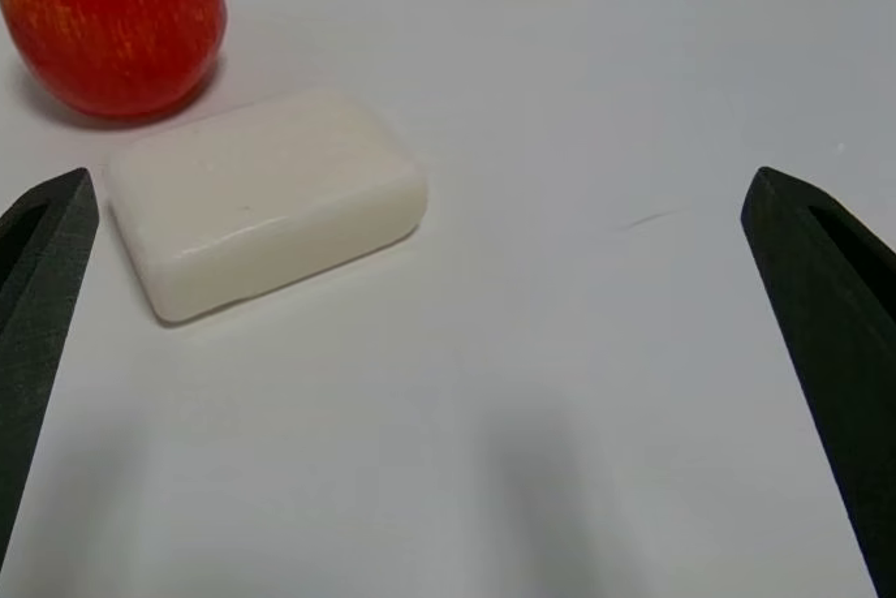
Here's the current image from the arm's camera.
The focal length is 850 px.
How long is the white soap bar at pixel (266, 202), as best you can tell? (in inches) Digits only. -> 3.7
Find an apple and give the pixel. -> (112, 1)
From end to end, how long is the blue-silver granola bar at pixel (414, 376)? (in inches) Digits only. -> not in the image
